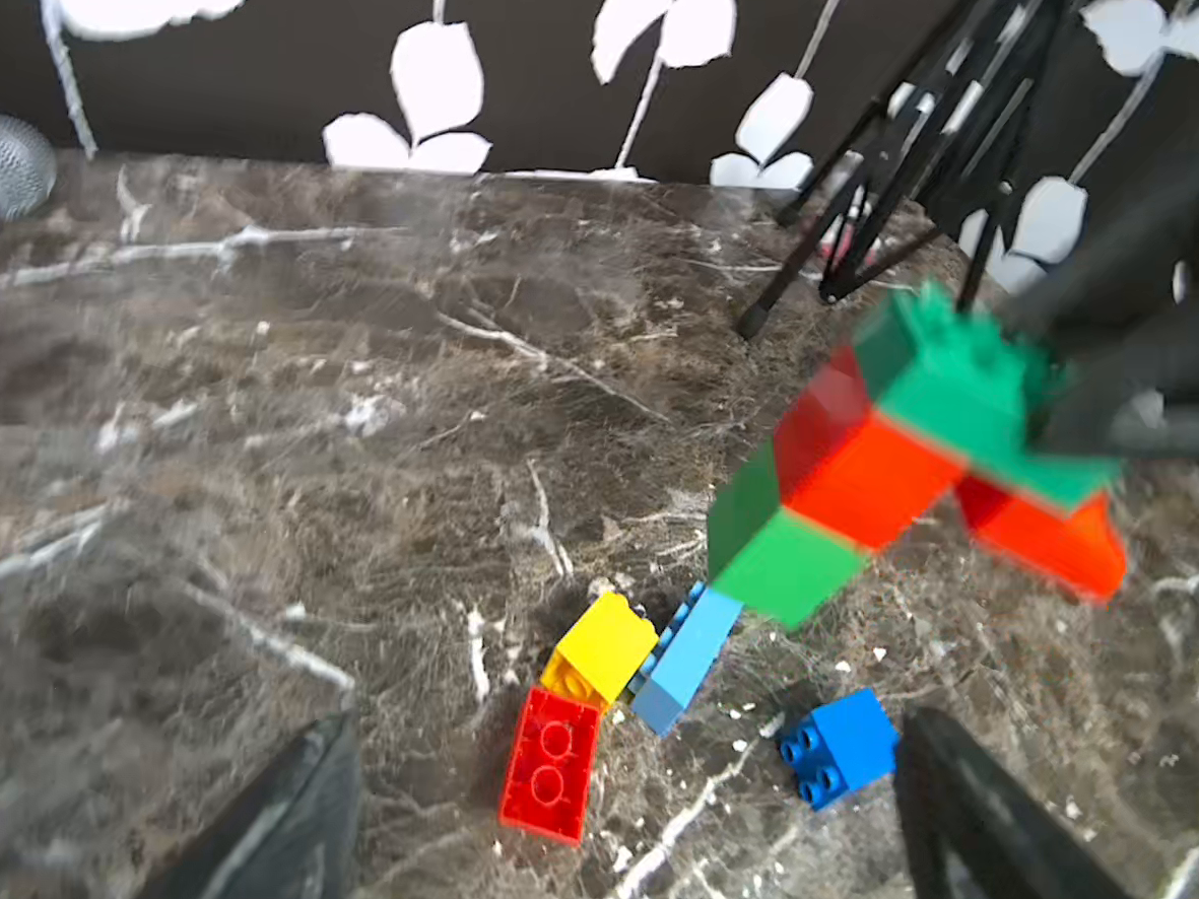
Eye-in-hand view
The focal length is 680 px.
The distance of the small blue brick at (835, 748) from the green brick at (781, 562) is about 157mm.
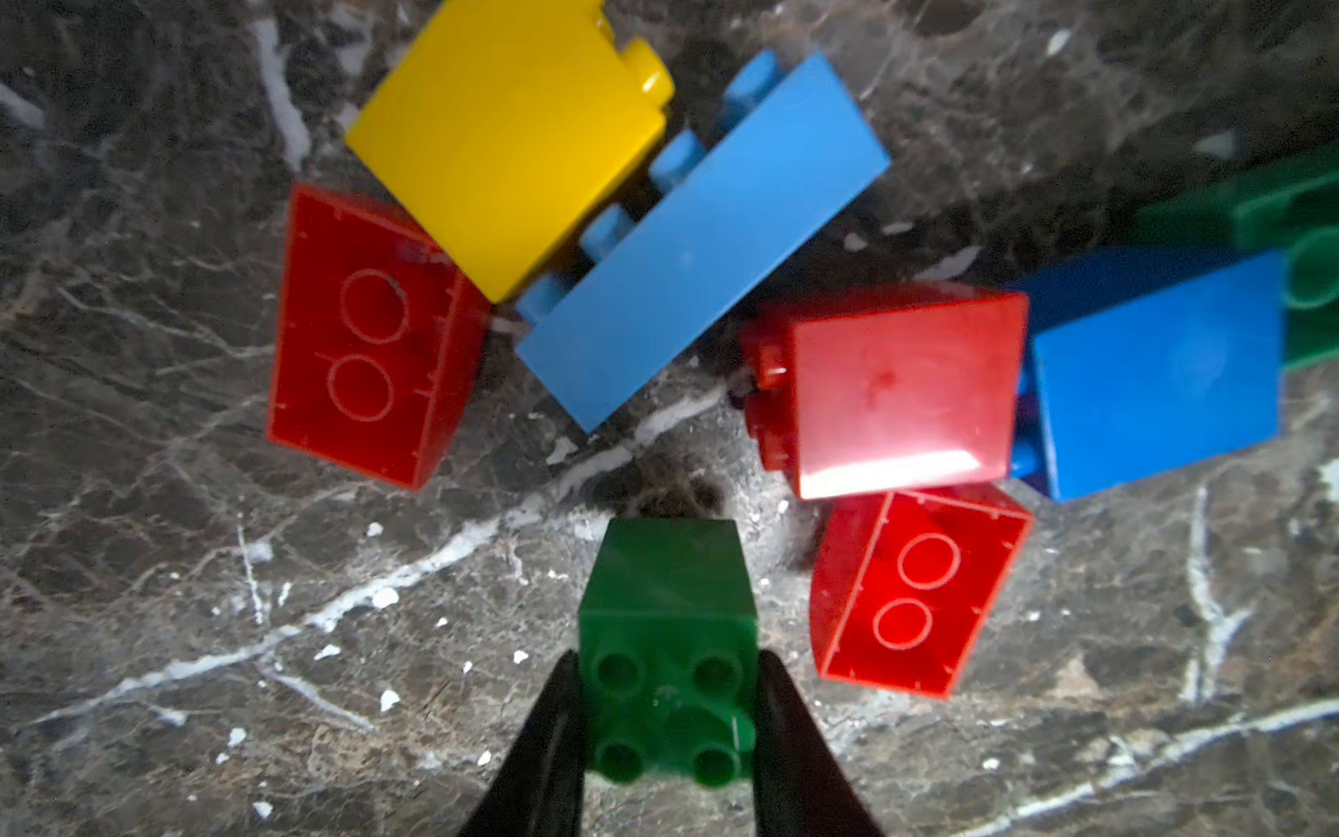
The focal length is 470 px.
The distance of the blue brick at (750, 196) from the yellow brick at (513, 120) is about 37mm.
